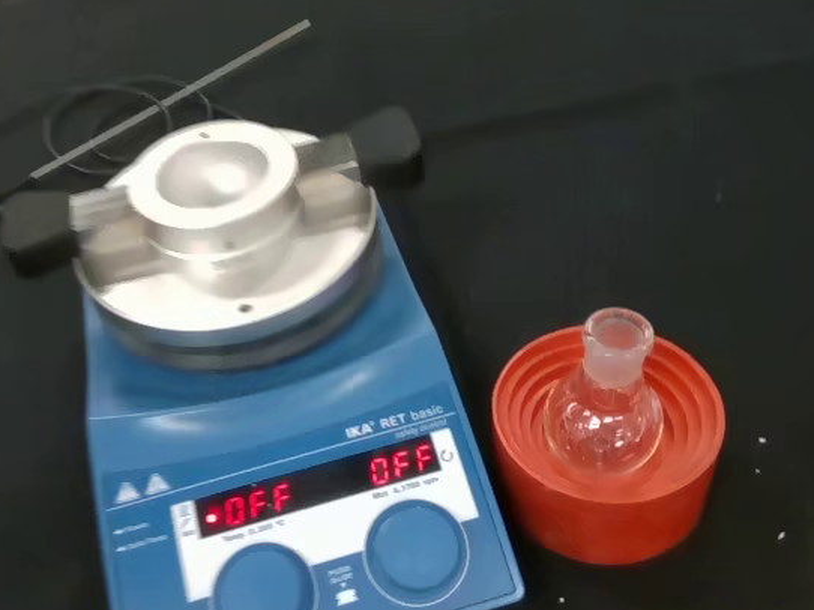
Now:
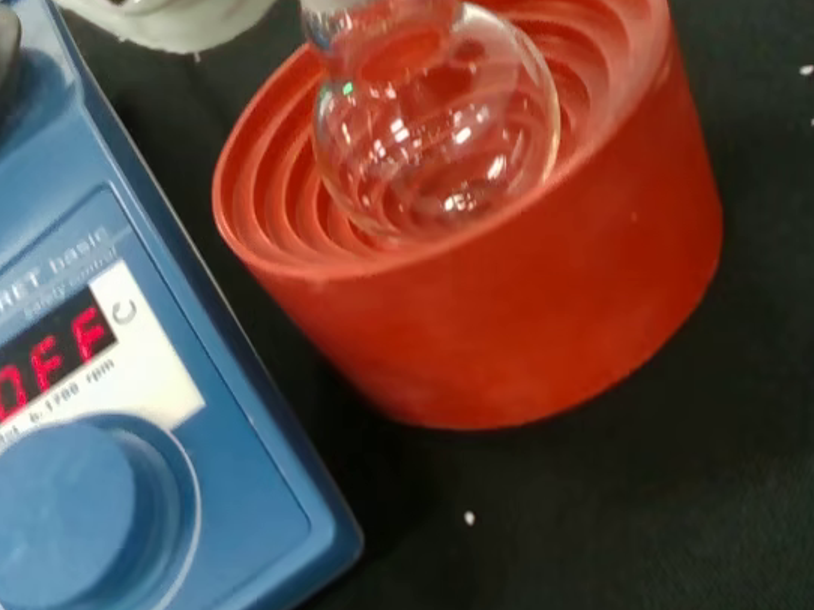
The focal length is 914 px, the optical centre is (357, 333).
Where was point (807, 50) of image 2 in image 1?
[766, 429]
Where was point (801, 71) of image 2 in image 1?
[759, 439]
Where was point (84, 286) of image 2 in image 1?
[428, 433]
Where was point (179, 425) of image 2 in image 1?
[464, 521]
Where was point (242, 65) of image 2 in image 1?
[452, 252]
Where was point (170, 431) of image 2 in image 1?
[460, 523]
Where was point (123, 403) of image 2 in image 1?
[440, 501]
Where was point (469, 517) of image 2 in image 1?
[561, 599]
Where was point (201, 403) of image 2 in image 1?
[477, 515]
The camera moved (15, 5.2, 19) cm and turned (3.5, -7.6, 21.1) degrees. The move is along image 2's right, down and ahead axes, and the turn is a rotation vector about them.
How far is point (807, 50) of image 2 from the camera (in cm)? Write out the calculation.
In image 1: (766, 429)
Lens distortion: small
Corrected for the turn = (766, 429) rotated by (-3.5, 7.6, -21.1) degrees = (939, 304)
Parallax in y = 304 - 50 = 254 px
Pixels from centre = 304 - 333 = -29 px
Depth = (focal length × move down - pixels from centre × move ahead) / parallax = (914 × 5.2 - (-29) × 19) / 254 = (4752.8 - (-551)) / 254 = 5303.8 / 254 = 20.9 cm
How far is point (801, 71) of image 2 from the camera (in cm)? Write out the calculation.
In image 1: (759, 439)
Lens distortion: small
Corrected for the turn = (759, 439) rotated by (-3.5, 7.6, -21.1) degrees = (936, 317)
Parallax in y = 317 - 71 = 246 px
Pixels from centre = 317 - 333 = -16 px
Depth = (focal length × move down - pixels from centre × move ahead) / parallax = (914 × 5.2 - (-16) × 19) / 246 = (4752.8 - (-304)) / 246 = 5056.8 / 246 = 20.6 cm
